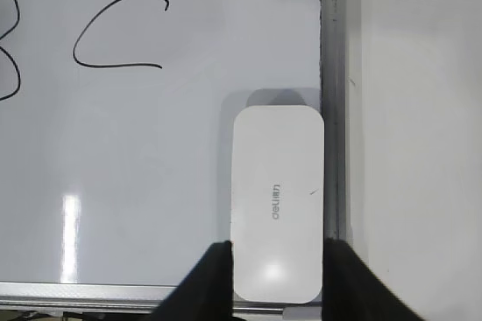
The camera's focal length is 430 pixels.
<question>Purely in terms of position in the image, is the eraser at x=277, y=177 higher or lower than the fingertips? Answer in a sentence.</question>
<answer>In the image, the eraser at x=277, y=177 appears higher than the fingertips.</answer>
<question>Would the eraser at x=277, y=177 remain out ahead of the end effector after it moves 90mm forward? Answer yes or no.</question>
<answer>Yes.</answer>
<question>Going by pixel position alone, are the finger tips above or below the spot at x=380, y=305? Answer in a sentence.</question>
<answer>The finger tips appear above the spot at x=380, y=305 in the picture.</answer>
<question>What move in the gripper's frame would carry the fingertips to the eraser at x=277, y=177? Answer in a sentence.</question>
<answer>It's 5mm right, 44mm down and 159mm forward.</answer>
